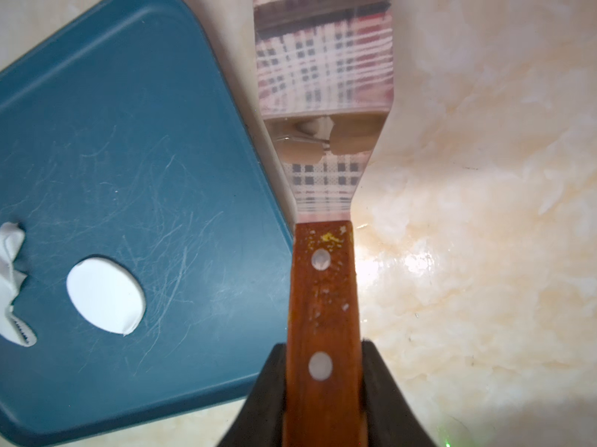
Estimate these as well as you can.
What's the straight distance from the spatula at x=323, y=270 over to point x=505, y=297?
16.5 cm
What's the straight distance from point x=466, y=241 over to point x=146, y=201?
22.9 cm
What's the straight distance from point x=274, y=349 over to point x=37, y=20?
24.7 cm
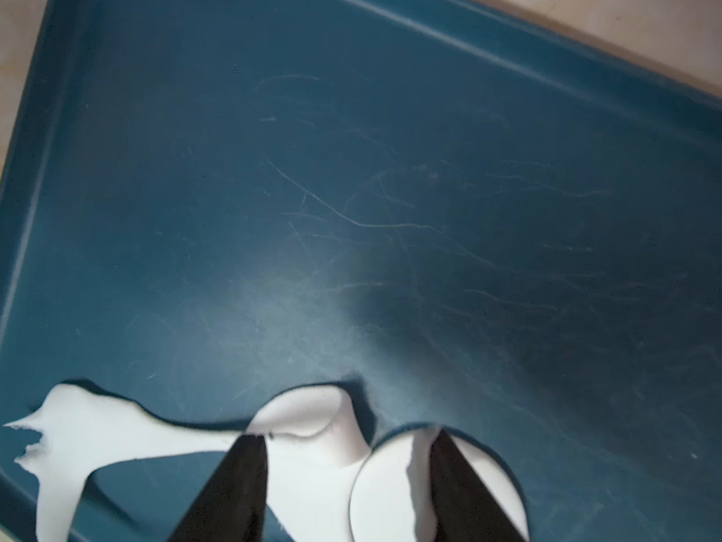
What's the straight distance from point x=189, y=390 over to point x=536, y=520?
13.9 cm
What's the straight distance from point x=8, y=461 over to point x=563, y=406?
25.3 cm
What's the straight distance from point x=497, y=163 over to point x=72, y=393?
20.1 cm
